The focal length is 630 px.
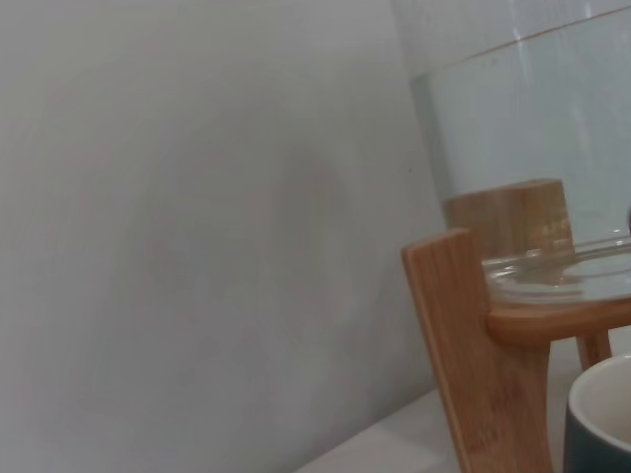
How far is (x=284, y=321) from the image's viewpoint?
1.398 ft

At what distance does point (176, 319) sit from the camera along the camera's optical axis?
380 mm

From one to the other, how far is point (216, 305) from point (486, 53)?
220 millimetres

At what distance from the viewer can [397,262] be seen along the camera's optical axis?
48.6 centimetres

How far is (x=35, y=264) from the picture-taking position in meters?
0.329

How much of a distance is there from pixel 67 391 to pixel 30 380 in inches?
0.84

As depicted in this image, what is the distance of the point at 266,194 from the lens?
417mm

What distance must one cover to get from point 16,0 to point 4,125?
0.220 feet

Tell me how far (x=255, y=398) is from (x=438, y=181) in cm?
19.2

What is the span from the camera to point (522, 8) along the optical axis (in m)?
0.264

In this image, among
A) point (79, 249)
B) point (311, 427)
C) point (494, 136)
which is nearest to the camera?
point (494, 136)

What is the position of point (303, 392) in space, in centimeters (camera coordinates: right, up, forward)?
(-0.9, -10.8, 43.5)

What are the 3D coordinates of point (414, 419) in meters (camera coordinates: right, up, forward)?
(0.069, -0.129, 0.446)

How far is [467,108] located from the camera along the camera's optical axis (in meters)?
0.287

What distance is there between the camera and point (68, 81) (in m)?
0.341

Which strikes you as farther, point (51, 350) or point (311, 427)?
point (311, 427)

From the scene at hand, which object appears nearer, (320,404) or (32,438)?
(32,438)

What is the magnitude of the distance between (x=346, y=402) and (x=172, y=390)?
5.30 inches

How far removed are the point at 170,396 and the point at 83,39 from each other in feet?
0.692

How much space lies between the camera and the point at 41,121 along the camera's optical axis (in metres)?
0.329

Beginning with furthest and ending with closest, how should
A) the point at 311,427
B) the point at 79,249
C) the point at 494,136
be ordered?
the point at 311,427
the point at 79,249
the point at 494,136

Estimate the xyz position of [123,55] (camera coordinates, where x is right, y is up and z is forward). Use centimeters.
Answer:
(-10.9, 10.4, 36.1)
